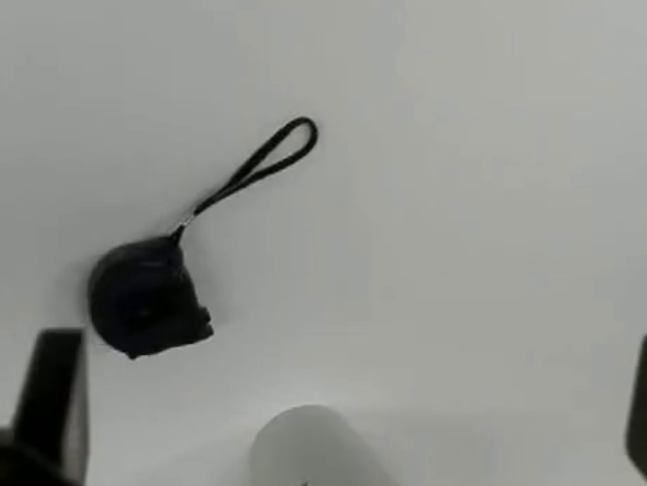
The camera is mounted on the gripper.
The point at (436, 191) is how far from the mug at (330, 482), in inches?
7.2in.

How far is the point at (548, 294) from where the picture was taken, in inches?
26.7in.

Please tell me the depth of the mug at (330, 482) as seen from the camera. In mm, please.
568mm.

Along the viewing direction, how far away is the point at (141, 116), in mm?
544mm.

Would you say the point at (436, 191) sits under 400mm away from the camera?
No.

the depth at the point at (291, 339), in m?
0.629m.

